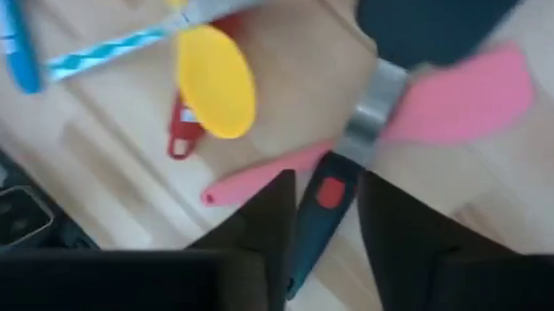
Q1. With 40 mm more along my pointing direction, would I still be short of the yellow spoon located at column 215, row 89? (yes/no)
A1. Yes.

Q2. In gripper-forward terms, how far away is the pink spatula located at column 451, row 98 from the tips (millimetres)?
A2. About 72 mm.

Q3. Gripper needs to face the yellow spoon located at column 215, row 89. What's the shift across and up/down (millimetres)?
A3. 54 mm to the left, then 11 mm up.

